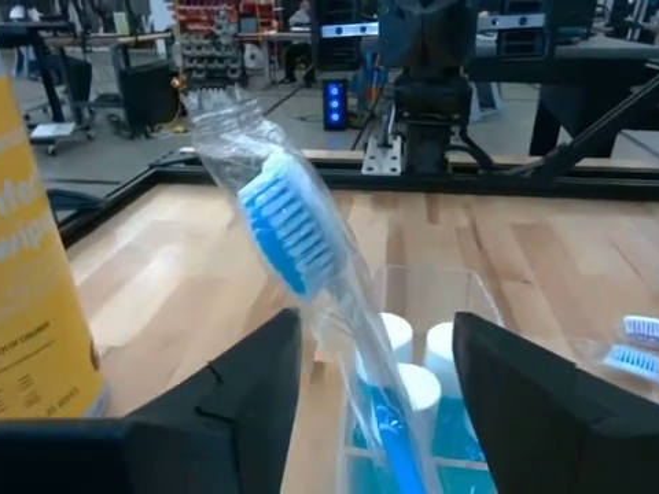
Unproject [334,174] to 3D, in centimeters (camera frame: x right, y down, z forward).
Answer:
(0.7, -9.7, 60.1)

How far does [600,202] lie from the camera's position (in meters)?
0.556

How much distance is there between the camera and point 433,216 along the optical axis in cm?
52.7

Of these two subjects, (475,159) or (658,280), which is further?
(475,159)

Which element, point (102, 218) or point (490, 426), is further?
point (102, 218)

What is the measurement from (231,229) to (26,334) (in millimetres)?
325

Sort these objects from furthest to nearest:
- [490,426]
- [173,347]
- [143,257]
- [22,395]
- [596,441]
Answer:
1. [143,257]
2. [173,347]
3. [22,395]
4. [490,426]
5. [596,441]

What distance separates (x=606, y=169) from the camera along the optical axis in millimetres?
594

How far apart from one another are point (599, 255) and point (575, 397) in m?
0.446

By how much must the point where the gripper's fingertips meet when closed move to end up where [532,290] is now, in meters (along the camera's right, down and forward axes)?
(0.169, 0.019, 0.283)

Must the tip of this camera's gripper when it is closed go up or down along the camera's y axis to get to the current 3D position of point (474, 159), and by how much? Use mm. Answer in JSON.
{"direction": "up", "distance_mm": 137}

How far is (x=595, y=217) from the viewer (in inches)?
20.55

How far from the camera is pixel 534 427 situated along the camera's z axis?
6.9 cm

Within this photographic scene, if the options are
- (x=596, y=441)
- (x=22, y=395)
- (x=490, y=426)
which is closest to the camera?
(x=596, y=441)

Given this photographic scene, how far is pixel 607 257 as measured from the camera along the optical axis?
0.441 m

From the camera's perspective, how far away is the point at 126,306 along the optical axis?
1.250 feet

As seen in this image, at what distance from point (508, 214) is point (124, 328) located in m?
0.432

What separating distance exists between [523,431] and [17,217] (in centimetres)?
20.4

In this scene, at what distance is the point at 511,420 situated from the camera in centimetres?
7.7

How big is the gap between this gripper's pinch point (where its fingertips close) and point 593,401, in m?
0.054

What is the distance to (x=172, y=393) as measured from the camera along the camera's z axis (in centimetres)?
6.7

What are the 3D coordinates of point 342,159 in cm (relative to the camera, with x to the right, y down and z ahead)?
(1.9, -12.7, 64.9)

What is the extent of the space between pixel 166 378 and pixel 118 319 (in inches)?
3.76

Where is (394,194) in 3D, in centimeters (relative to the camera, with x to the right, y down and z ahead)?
(8.7, -7.0, 59.1)

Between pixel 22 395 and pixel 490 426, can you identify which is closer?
pixel 490 426

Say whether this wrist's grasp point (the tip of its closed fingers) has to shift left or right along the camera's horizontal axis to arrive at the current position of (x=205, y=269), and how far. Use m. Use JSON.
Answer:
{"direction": "left", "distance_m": 0.134}

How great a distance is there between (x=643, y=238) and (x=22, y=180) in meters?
0.551
